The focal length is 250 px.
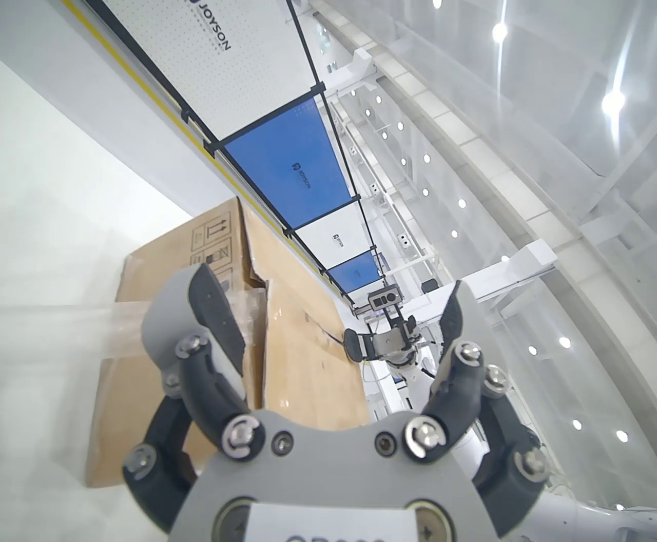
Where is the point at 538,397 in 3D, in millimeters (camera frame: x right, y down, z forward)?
(4563, 2837, 5197)

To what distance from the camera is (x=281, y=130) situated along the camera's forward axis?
2.249 metres

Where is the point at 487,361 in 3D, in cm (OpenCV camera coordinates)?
(5.2, 3.1, 8.2)

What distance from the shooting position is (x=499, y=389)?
7.4cm

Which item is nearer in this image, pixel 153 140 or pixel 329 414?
pixel 329 414

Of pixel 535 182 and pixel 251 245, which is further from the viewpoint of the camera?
pixel 535 182

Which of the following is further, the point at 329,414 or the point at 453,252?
the point at 453,252

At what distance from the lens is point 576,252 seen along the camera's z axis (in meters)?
4.363

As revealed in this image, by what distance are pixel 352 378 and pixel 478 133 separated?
6752 millimetres

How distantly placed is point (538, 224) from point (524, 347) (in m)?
2.830

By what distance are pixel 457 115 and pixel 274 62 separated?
547.8cm

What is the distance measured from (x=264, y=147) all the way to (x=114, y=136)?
1.319 metres

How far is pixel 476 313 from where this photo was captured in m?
0.100

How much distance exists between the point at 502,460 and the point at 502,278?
239.31 inches

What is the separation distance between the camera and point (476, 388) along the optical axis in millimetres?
72

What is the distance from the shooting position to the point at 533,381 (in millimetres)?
5343

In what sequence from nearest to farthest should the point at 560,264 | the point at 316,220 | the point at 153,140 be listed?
the point at 153,140, the point at 316,220, the point at 560,264

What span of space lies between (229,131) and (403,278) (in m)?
5.284

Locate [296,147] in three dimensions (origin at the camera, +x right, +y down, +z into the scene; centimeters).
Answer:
(-38.4, -123.5, 242.5)

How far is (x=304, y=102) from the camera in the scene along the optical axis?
2.101m

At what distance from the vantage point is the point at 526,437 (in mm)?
66

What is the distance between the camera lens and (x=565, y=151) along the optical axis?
4038 millimetres

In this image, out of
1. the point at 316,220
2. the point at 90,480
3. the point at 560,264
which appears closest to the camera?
the point at 90,480
